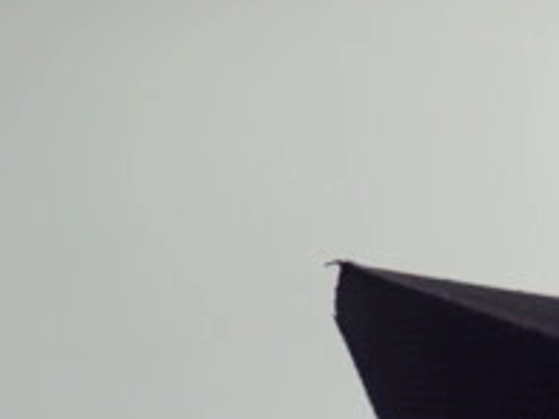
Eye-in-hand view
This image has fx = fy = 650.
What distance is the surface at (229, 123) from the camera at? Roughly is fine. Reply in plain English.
The depth is 41 centimetres.

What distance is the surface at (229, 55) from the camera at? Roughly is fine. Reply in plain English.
The depth is 46 centimetres.

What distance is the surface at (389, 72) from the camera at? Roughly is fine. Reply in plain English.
The depth is 45 centimetres.

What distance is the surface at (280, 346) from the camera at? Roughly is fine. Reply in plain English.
The depth is 30 centimetres.

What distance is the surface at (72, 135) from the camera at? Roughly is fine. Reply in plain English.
The depth is 39 centimetres.

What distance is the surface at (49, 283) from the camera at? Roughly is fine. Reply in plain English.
The depth is 31 centimetres.

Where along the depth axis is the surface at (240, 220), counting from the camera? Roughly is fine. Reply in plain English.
Around 35 centimetres.

